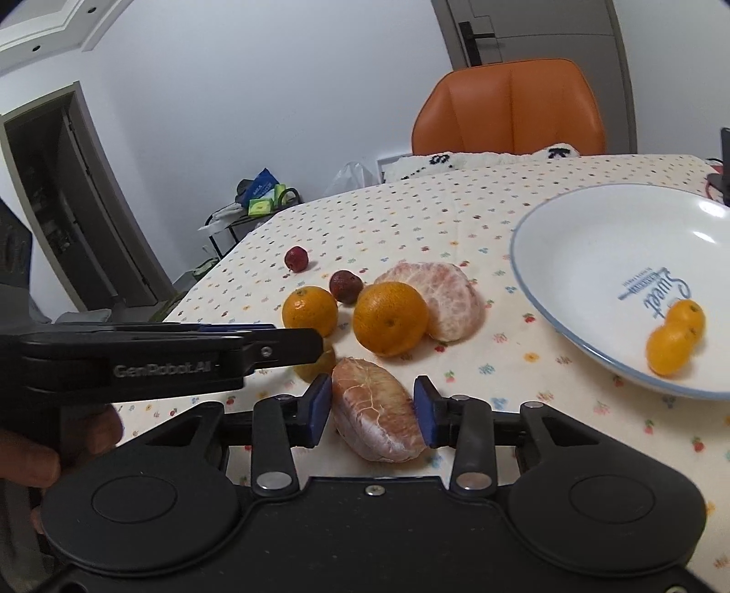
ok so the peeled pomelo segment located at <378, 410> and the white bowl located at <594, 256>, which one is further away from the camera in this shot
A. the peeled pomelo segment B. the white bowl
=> B.
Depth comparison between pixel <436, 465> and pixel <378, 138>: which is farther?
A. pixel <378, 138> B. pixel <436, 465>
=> A.
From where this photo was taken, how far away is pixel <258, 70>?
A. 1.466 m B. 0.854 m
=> A.
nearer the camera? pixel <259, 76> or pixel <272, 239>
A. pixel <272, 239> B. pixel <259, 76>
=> A.
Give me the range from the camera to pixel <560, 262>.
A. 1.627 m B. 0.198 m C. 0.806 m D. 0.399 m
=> B.
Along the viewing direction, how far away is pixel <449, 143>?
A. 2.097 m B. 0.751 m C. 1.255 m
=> B.
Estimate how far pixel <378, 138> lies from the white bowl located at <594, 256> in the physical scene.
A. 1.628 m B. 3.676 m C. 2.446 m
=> A.
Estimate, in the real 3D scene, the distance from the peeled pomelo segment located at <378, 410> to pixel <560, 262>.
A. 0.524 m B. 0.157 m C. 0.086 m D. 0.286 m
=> B.
